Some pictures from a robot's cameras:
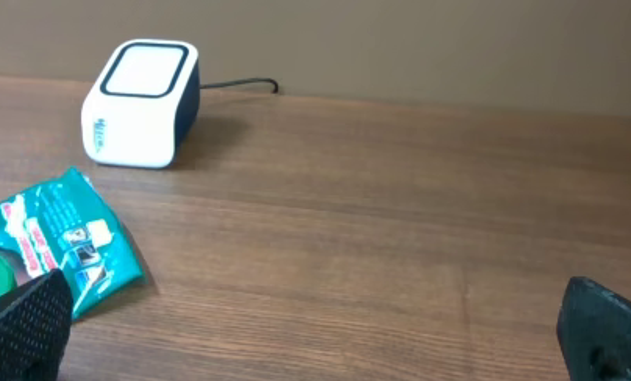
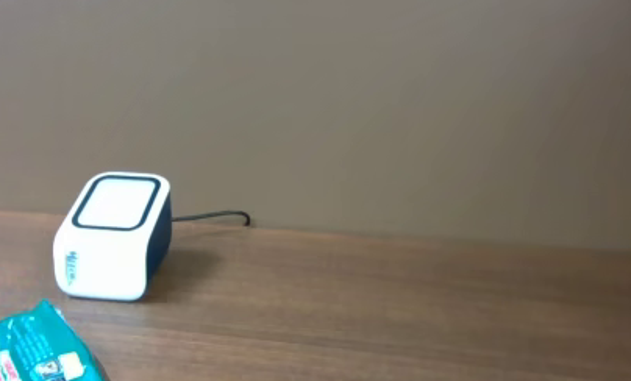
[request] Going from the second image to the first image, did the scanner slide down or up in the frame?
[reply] Up.
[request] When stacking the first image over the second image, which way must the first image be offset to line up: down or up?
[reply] Down.
